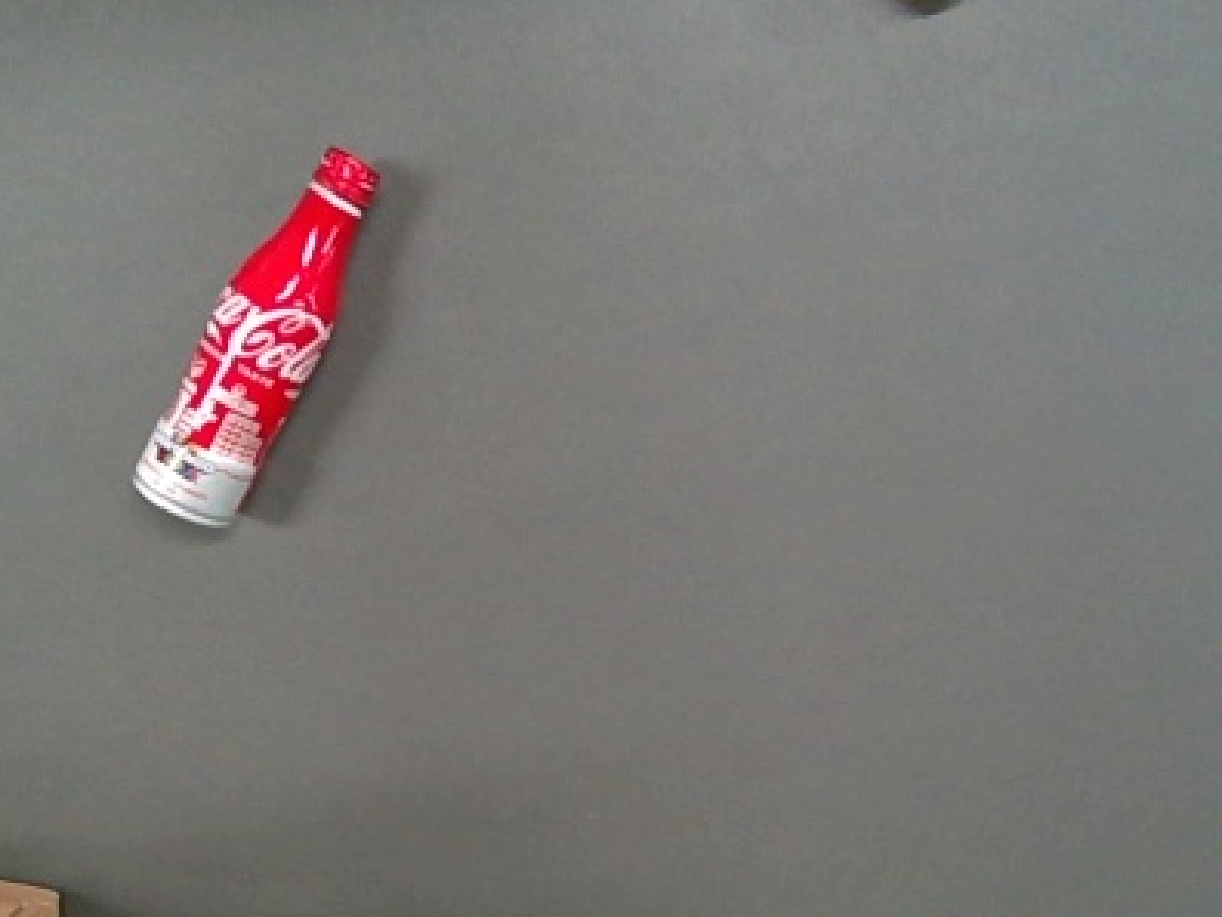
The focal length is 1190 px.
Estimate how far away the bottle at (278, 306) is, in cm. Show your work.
Physical size ~ 18.9 cm
Edges: (175, 514), (353, 158)
Apparent size = sqrt((353 - 175)**2 + (514 - 158)**2) = 398 px
Depth = focal length * physical size / apparent size = 1190 * 18.9 / 398 = 56.5 cm
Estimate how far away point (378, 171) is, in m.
0.583
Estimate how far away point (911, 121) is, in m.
0.579
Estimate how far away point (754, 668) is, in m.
0.642
